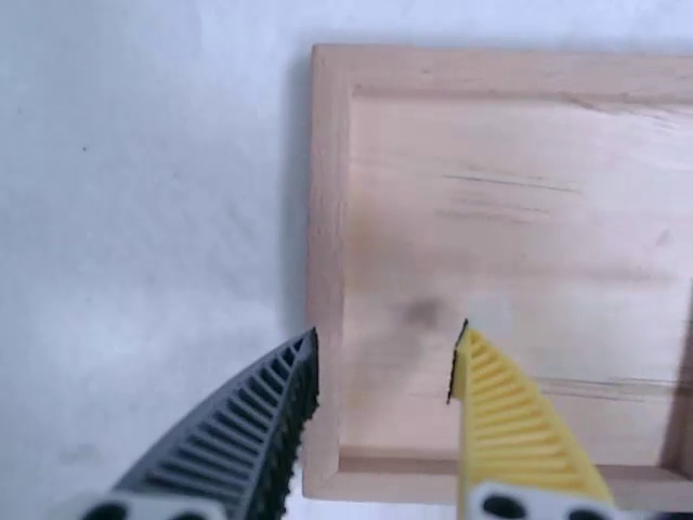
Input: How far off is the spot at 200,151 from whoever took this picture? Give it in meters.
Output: 0.128 metres
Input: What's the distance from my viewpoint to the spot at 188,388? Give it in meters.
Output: 0.140 metres
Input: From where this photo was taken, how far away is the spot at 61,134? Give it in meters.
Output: 0.128 metres
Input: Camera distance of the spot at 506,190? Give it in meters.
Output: 0.130 metres
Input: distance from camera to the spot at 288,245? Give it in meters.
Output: 0.133 metres
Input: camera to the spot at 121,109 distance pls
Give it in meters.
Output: 0.127 metres
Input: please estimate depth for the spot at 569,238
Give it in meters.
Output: 0.132 metres
